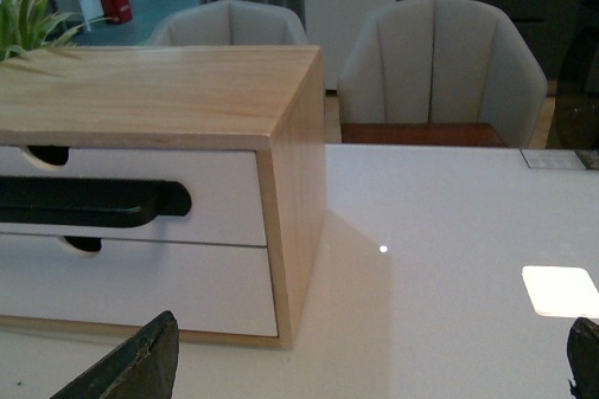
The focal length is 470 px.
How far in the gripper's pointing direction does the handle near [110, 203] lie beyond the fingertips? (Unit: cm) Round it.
22 centimeters.

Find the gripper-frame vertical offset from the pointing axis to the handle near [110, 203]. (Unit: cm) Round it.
Down by 9 centimeters.

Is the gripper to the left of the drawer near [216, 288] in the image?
No.

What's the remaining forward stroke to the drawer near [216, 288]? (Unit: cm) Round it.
24 centimeters.

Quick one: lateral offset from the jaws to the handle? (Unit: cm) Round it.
Left by 17 centimeters.

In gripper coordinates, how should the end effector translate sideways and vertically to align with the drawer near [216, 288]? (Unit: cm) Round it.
Left by 11 centimeters, then down by 18 centimeters.

